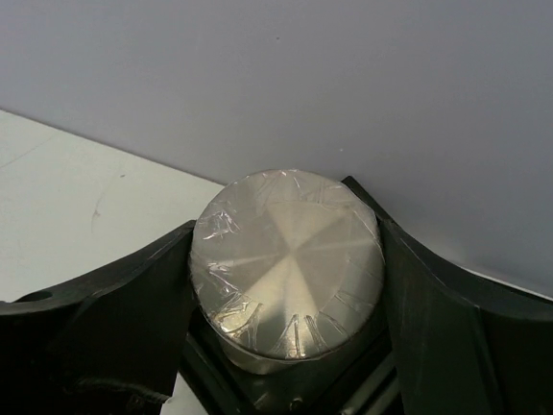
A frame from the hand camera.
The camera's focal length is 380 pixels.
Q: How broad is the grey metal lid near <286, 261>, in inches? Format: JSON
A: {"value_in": 2.5}
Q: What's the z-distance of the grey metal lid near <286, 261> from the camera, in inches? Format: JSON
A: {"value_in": 4.9}
